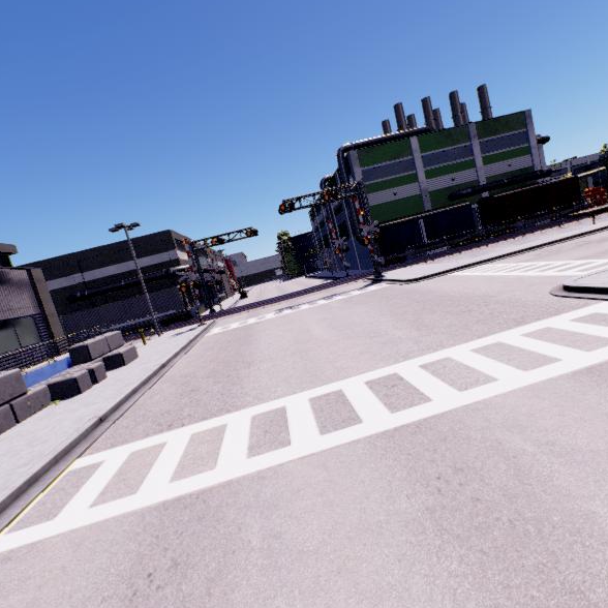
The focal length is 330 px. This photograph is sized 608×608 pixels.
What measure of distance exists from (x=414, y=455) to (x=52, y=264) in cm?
4571

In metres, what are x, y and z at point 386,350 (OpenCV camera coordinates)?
(2.51, 1.40, 10.06)

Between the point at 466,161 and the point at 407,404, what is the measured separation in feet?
150

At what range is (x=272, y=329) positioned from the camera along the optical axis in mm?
19195

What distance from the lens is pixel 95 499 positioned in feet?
19.7

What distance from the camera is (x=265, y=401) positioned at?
8.49 meters

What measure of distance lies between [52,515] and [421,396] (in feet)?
23.2

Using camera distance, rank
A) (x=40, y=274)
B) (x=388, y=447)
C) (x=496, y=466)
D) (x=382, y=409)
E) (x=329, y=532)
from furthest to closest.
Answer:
(x=40, y=274) > (x=382, y=409) > (x=388, y=447) > (x=496, y=466) > (x=329, y=532)

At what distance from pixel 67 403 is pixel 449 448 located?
45.7 ft

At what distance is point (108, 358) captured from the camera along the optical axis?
1815cm

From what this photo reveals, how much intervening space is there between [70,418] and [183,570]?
9.13 meters

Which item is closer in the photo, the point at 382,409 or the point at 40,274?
the point at 382,409

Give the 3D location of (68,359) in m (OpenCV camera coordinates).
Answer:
(-11.91, 2.81, 16.90)

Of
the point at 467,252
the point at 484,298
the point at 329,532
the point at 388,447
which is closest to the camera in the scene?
the point at 329,532

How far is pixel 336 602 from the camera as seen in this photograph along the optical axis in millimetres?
3106

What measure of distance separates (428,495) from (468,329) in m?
7.00

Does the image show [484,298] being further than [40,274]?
No

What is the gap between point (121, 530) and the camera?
4955 mm

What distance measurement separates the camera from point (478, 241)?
3874 centimetres

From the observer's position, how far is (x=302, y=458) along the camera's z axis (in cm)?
556

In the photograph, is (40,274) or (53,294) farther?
(53,294)

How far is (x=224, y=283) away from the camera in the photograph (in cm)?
7611

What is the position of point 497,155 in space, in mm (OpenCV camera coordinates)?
(25409, -19409, 43003)
